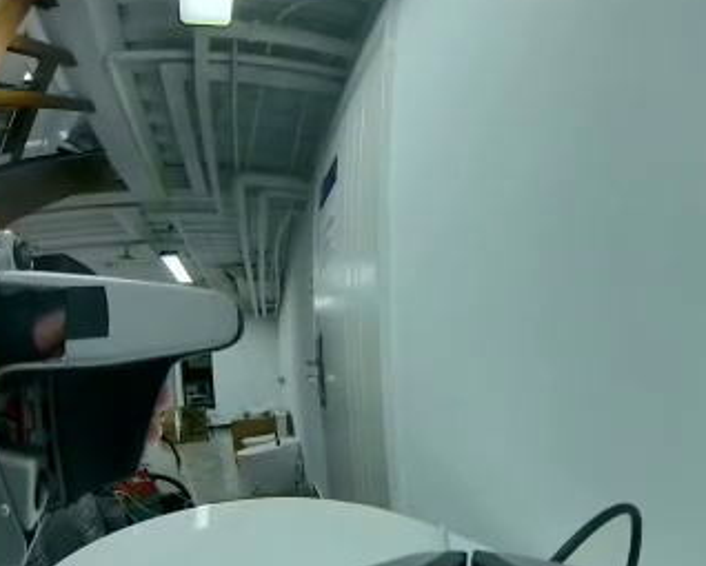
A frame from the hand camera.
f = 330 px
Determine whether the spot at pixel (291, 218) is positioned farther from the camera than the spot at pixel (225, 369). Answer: no
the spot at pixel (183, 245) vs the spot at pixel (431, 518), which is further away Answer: the spot at pixel (183, 245)
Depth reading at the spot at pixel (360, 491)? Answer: ~0.93m
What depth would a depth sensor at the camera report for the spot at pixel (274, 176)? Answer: ~2.25m
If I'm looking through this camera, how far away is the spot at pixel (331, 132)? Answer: ~1.54m
